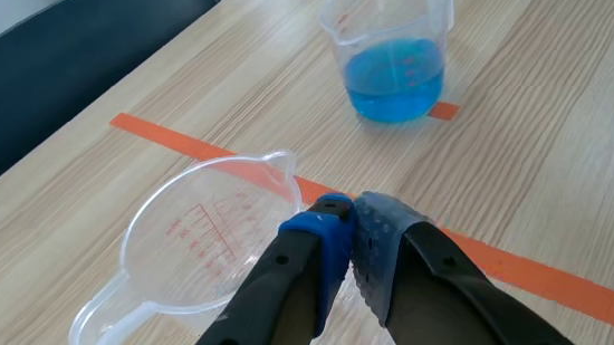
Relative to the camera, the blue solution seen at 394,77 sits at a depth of 0.31 m.
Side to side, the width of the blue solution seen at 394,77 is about 0.07 m.
